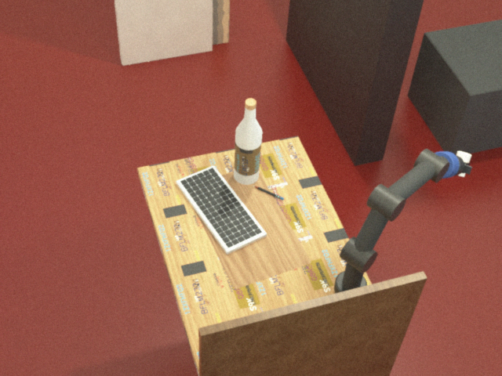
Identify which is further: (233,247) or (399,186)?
(233,247)

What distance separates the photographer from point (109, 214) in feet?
10.178

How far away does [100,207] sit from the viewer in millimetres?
3124

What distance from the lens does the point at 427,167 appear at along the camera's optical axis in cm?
200.2

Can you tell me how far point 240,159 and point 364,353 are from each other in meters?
0.655

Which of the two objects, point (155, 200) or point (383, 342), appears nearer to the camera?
point (383, 342)

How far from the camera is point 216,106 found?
11.640 feet

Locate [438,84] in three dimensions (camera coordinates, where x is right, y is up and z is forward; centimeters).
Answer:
(81.8, 45.2, 333.9)

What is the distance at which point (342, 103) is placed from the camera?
3.321 metres

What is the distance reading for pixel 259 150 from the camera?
7.263 feet

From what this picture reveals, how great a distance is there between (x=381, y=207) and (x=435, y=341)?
111.6 cm

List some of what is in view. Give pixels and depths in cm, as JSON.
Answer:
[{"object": "keyboard", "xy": [220, 209], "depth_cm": 221.3}]

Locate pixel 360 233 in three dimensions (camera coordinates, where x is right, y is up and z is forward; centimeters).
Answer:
(27.3, -11.5, 191.6)

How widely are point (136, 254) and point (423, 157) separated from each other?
1.349 meters

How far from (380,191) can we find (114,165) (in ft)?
5.502

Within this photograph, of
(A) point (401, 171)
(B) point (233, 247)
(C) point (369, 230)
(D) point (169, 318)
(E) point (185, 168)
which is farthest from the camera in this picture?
(A) point (401, 171)

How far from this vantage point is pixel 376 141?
3251mm

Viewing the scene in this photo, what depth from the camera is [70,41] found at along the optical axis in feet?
12.479
